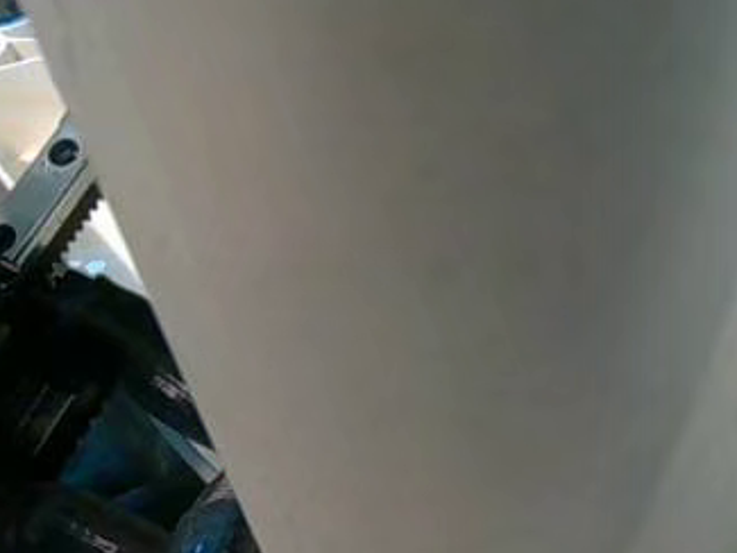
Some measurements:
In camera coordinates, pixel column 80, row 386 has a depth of 0.16 m.
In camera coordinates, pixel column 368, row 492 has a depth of 0.05 m.
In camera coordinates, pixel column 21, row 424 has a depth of 0.16 m.
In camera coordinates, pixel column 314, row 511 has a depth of 0.06 m.
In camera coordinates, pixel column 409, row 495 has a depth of 0.05 m.
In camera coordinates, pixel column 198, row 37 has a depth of 0.05 m.
